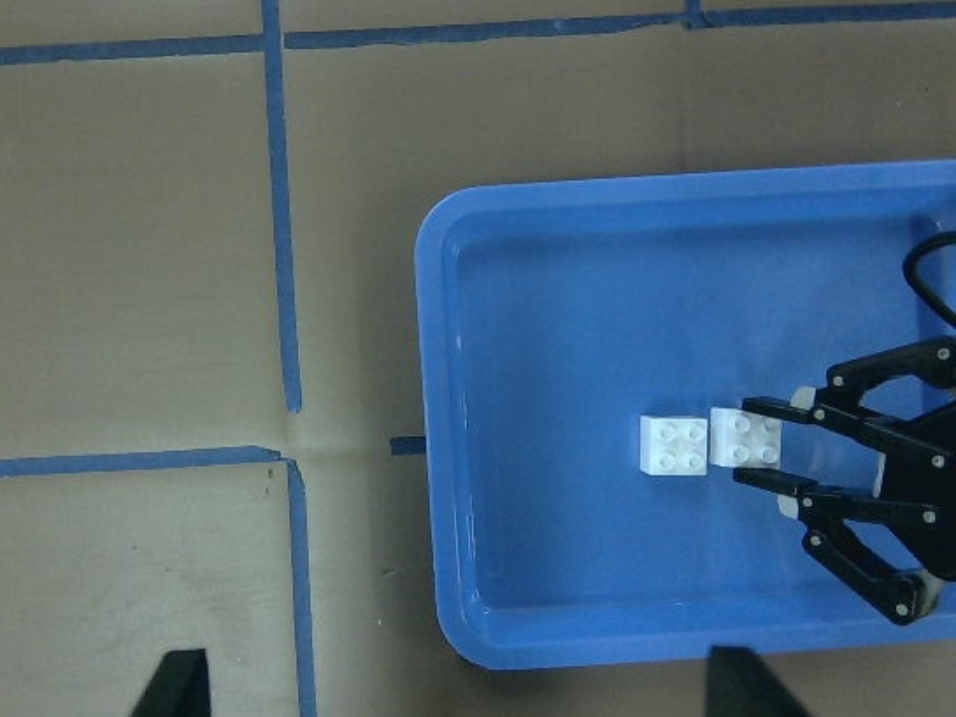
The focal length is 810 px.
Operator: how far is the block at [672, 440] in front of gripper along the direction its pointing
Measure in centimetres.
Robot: 29.4 cm from the fingertips.
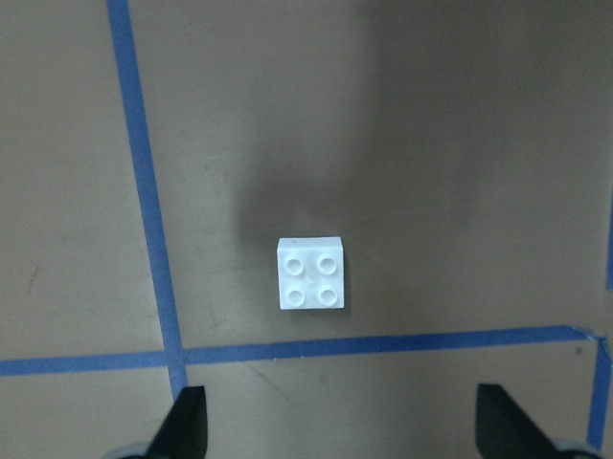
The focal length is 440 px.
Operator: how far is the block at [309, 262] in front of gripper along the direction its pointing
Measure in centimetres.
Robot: 5.9 cm from the fingertips.
